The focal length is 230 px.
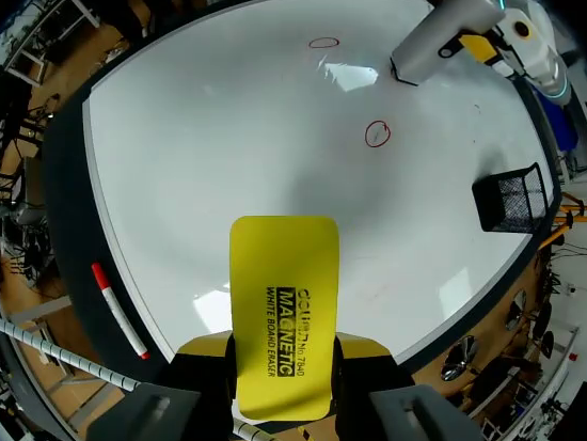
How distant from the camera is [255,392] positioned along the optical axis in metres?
0.078

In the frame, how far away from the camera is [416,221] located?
236mm

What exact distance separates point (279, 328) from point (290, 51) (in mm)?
306

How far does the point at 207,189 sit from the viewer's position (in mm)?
223

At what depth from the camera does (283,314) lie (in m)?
0.084

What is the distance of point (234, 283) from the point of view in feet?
0.283

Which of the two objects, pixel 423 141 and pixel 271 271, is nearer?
pixel 271 271

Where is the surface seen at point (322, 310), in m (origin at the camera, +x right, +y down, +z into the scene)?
(0.012, 0.037, 0.087)

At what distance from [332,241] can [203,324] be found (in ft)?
0.652

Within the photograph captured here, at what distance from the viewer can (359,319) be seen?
0.228 metres

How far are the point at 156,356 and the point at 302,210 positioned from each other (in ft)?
0.862

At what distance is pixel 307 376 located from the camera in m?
0.082

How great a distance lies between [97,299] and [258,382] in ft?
0.954

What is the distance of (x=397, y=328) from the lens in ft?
0.757

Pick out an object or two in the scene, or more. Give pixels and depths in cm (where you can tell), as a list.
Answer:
- yellow eraser (284, 308): 8.5 cm
- probe (430, 43)

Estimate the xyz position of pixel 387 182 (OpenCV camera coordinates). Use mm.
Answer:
(106, -44, 235)

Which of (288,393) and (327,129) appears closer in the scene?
(288,393)
